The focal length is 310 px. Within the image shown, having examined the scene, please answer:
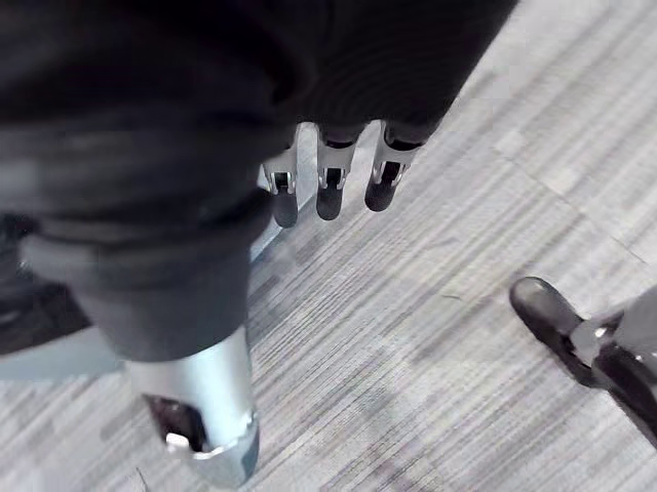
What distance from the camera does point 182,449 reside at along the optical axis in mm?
76

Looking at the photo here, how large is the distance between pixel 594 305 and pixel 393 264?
308 millimetres

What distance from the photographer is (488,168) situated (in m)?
0.541

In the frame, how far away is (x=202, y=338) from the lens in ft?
0.209

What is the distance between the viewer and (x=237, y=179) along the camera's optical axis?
50mm

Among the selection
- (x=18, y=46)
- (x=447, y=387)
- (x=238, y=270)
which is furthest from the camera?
(x=447, y=387)

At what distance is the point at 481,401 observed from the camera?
0.486 m

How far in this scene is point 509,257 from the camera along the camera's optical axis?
509 mm

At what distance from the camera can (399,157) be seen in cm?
13.7

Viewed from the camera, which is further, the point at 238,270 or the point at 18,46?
the point at 238,270

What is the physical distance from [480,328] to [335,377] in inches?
10.09

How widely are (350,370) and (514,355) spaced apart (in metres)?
0.262

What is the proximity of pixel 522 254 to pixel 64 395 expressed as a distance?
3.201 ft

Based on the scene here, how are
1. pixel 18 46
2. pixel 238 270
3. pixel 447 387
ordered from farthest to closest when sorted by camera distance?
pixel 447 387 > pixel 238 270 > pixel 18 46

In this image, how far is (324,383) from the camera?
54.5cm

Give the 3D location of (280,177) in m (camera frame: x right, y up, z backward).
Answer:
(-0.018, 0.037, -0.145)

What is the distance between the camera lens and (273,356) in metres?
0.575

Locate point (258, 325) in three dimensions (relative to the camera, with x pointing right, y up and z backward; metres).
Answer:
(-0.119, -0.130, -0.593)

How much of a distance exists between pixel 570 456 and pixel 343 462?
34.1 cm

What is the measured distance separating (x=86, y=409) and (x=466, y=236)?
849mm

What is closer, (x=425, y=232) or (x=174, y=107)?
(x=174, y=107)

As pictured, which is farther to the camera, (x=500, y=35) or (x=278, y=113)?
(x=500, y=35)

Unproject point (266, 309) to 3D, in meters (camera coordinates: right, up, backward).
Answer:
(-0.103, -0.099, -0.594)
